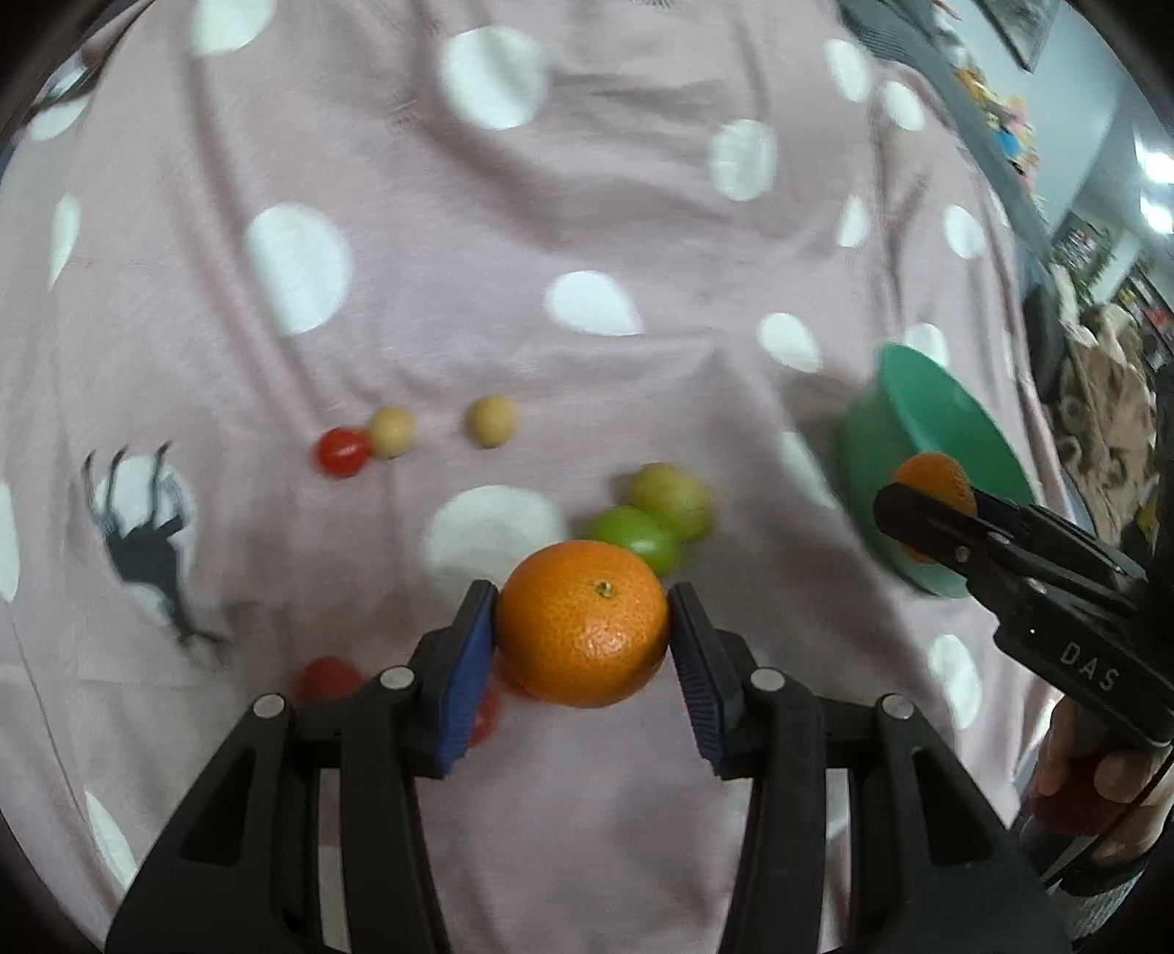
Does nudging the orange at (580,624) toward the left edge of the picture mean closing in on the round red tomato at (344,448) sideways?
Answer: Yes.
Counting pixel columns from the left edge, does the round red tomato at (344,448) come after the middle column?
Answer: No.
Would the tan round fruit at (393,425) have to move rightward in the picture to reach its centre?
Answer: Yes.
Would a block dropped immediately to the image-left of the orange at (580,624) crowd the space between the orange at (580,624) and the tan round fruit at (393,425)?
Answer: Yes.
